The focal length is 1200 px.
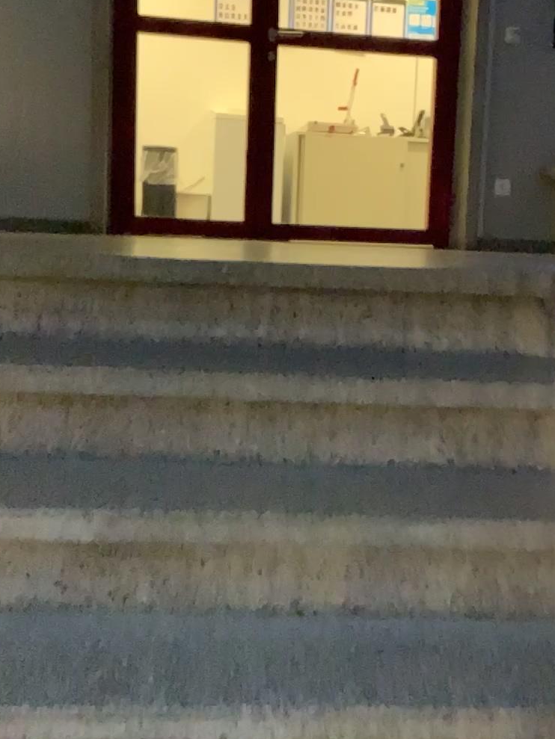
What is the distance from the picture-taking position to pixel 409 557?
5.85ft

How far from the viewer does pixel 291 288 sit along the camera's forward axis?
2.32m

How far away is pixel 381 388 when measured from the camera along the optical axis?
80.5 inches

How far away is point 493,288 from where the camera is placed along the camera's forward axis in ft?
7.58

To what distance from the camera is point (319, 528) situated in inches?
69.9

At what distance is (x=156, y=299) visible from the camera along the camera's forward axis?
231cm

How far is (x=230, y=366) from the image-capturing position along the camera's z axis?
205 cm

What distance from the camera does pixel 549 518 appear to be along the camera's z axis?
183 cm

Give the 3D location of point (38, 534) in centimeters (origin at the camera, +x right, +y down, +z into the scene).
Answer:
(-34, 24, 174)

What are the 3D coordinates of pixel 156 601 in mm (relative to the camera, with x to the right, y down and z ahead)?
(-177, 343, 1782)

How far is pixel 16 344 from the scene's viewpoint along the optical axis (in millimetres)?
2043

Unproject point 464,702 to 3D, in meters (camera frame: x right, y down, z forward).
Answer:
(0.23, 0.42, 1.49)
